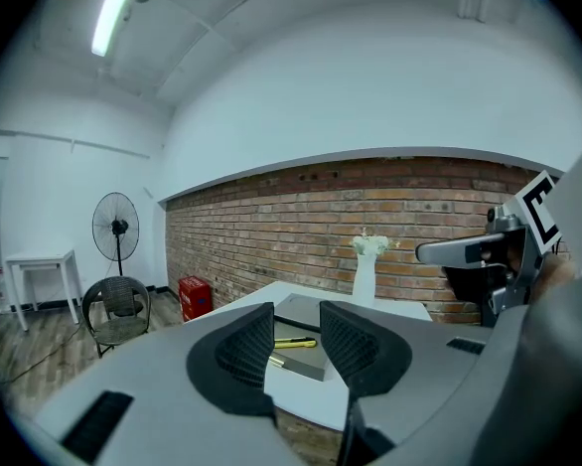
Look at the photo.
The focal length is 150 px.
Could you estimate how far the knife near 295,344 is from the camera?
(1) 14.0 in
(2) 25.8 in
(1)
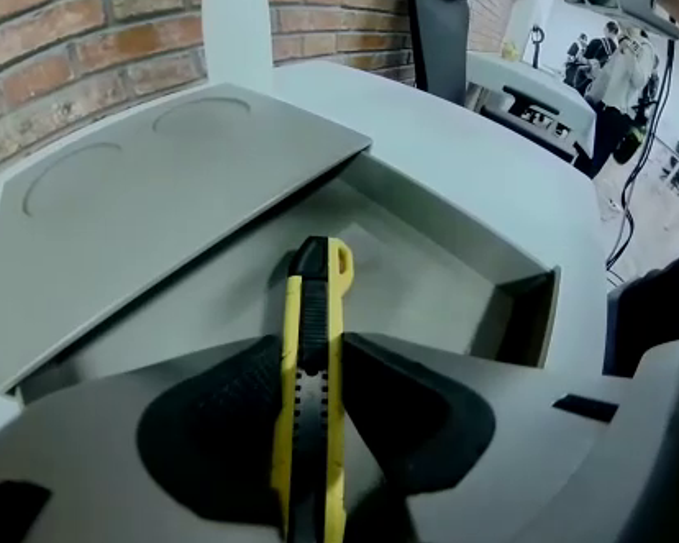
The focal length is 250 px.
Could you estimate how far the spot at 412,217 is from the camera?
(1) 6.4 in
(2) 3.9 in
(1)
